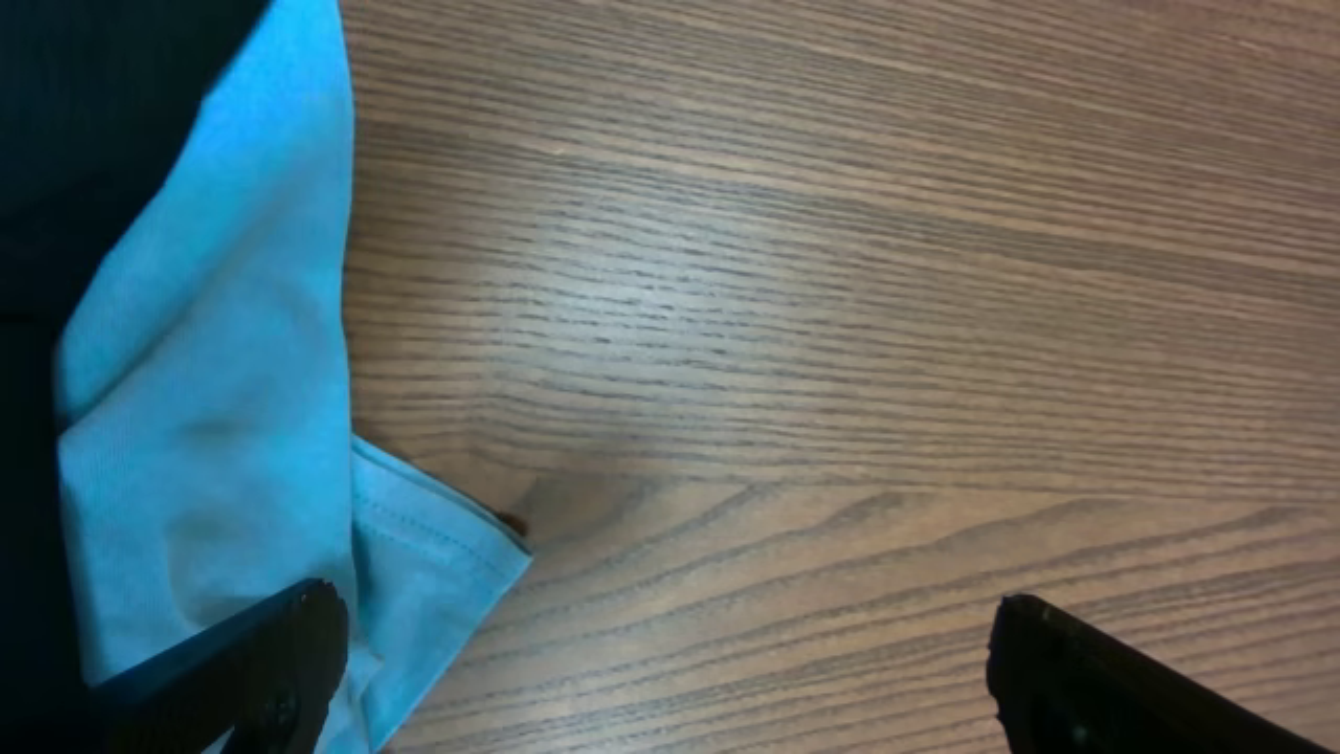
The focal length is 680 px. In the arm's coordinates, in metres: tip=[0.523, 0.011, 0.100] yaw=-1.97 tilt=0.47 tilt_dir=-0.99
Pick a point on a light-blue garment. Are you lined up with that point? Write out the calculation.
Light-blue garment: pixel (235, 499)
Spot straight below the gripper: (570, 468)
Error right in the picture: about -0.081 m
Error up in the picture: about -0.002 m
Picture right, in the arm's axes = (cos(yaw), sin(yaw)) = (cos(-1.97), sin(-1.97)) = (-0.389, -0.921)
Picture up, in the arm's axes = (-sin(yaw), cos(yaw)) = (0.921, -0.389)
Move = error right * picture right + error up * picture up = -0.081 * (-0.389, -0.921) + (-0.002) * (0.921, -0.389) = (0.030, 0.075) m
Target = tip + move = (0.523, 0.011) + (0.030, 0.075) = (0.553, 0.086) m
Length of the move = sqrt(0.030^2 + 0.075^2) = 0.081 m
Lined up (within 0.02 m)? 0.081 >= 0.02, so no
